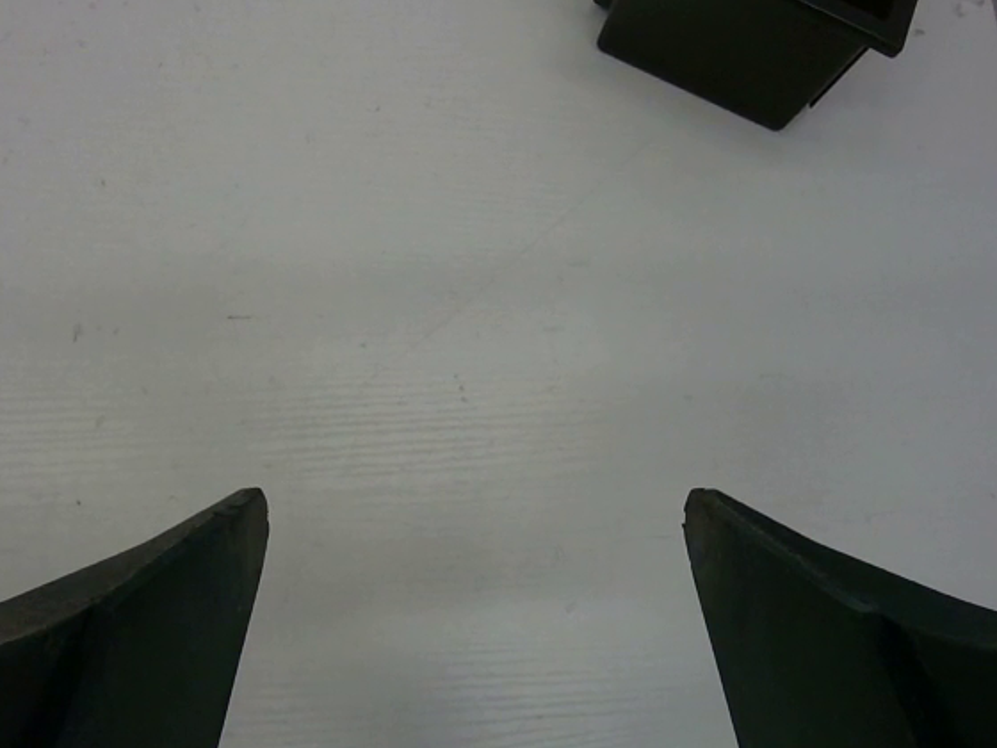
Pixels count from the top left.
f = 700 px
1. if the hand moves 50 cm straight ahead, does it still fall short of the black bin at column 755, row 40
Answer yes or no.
no
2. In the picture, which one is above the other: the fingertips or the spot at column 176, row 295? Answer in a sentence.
The spot at column 176, row 295 appears above the fingertips in the picture.
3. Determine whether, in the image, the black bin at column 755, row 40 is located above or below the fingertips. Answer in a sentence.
The black bin at column 755, row 40 appears above the fingertips in the image.
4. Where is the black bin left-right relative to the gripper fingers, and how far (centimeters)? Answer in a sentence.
The lateral move that lines the hand up with the black bin is 11.7 cm to the right.
